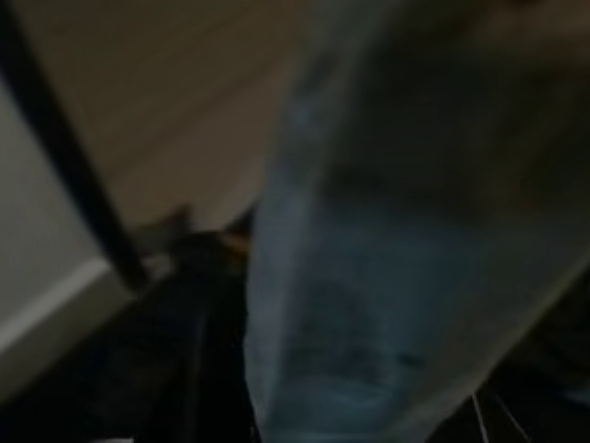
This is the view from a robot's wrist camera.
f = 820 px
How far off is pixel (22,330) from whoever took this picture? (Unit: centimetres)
53.9 cm from the camera.
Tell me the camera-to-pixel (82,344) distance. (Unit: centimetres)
Around 57.6 cm.
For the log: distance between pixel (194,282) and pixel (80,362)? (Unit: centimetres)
Looks like 9.7 cm.
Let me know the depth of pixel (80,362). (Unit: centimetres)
Roughly 56.8 cm from the viewpoint.
